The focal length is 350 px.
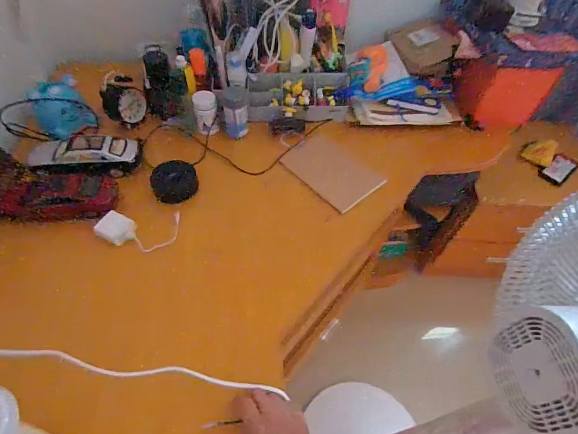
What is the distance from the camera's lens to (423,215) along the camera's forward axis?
1.092 meters

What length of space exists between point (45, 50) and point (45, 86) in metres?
0.065

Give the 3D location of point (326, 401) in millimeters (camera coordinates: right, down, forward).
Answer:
(110, 547, 1039)

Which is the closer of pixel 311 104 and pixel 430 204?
pixel 311 104

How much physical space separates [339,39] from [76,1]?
53.7 cm

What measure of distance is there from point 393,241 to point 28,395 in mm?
973

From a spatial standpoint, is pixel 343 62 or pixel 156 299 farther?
pixel 343 62

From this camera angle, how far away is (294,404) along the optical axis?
105.8 cm

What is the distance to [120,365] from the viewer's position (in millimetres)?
576

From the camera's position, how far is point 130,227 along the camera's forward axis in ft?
2.099

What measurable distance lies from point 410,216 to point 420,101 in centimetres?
40.3

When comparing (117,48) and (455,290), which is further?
(455,290)

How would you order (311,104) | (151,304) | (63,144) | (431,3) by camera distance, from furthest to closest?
(431,3)
(311,104)
(63,144)
(151,304)

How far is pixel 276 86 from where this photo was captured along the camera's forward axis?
2.598 ft

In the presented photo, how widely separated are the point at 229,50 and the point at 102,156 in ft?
1.158

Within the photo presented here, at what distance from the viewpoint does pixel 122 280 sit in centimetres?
60.8

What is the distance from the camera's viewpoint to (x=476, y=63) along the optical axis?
79.6 centimetres

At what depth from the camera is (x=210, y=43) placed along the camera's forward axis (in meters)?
0.764

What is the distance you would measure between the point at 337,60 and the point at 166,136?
427mm

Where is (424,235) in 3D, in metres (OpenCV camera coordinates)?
(0.430, 0.060, 1.117)

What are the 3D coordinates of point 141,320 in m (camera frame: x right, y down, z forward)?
(-0.258, 0.181, 0.614)

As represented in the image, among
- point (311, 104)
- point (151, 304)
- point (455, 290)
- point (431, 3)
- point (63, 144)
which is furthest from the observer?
point (455, 290)

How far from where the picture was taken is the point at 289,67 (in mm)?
789
